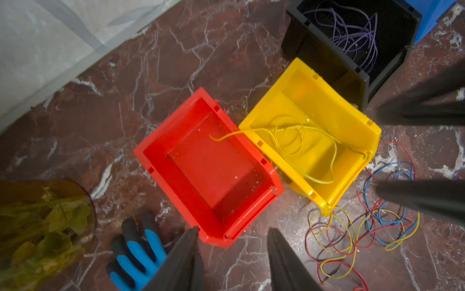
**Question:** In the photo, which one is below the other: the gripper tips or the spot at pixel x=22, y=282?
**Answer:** The spot at pixel x=22, y=282.

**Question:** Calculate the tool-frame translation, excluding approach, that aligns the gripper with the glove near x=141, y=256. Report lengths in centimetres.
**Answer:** 13.5 centimetres to the left, then 16.1 centimetres down.

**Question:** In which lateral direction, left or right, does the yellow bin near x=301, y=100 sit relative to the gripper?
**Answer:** Right.

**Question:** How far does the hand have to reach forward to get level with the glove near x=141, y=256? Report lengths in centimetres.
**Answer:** Roughly 8.4 centimetres.

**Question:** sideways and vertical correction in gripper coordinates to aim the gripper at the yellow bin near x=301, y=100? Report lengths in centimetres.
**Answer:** 11.6 centimetres to the right, then 2.7 centimetres up.

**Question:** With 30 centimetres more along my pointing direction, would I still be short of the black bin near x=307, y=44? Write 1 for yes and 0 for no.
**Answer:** 0

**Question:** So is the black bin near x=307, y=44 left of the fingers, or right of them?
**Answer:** Right.

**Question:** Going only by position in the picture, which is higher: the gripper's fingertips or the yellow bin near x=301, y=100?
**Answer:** The yellow bin near x=301, y=100.

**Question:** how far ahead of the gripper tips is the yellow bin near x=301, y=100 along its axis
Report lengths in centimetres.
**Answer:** Roughly 21.1 centimetres.

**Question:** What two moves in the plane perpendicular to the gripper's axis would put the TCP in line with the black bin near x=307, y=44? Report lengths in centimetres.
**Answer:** 11.4 centimetres to the right, then 10.4 centimetres up.

